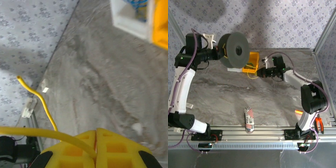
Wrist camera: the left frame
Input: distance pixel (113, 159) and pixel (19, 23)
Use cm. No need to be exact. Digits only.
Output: 67
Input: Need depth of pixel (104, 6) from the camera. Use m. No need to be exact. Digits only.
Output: 0.42
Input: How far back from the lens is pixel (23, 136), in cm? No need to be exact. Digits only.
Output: 66
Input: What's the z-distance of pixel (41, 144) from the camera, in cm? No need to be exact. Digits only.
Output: 50
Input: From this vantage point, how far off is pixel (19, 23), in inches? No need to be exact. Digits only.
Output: 23
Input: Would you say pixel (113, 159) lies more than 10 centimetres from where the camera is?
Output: No.
